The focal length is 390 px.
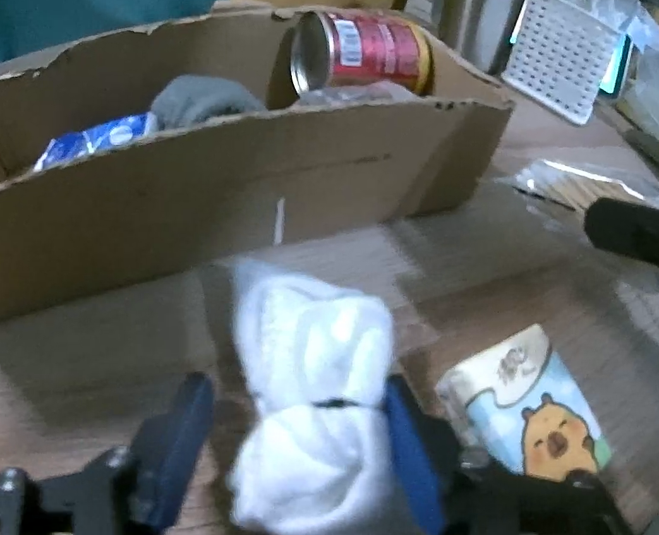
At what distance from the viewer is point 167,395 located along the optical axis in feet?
0.397

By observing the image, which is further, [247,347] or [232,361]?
[232,361]

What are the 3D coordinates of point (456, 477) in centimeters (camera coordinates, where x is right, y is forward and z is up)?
(2.8, 7.0, -4.4)

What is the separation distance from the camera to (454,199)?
0.192 m

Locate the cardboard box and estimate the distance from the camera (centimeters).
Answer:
(194,194), 11.9 centimeters

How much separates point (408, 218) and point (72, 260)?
5.96 inches

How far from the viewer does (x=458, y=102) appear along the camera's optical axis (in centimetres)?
13.3

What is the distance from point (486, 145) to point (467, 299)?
7.2 cm

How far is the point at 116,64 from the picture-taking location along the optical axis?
0.166 meters

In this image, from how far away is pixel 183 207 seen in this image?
12.2cm

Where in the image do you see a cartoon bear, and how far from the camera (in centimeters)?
[529,403], 11.3 centimeters

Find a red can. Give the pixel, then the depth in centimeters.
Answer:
(362, 52), 17.5 centimeters

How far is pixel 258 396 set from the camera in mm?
104

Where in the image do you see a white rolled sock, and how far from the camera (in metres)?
(318, 416), 0.097 metres

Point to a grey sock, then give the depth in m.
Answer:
[201,100], 0.159 m

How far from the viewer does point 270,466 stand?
8.8cm

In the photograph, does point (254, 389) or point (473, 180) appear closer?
point (254, 389)

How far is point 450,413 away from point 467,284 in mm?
65

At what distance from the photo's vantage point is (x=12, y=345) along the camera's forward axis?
0.118 meters

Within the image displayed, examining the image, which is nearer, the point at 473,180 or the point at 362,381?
the point at 362,381

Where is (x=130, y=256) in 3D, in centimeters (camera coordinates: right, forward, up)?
(-7.3, 13.0, 0.5)

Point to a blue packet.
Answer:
(93, 144)

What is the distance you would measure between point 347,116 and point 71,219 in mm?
94
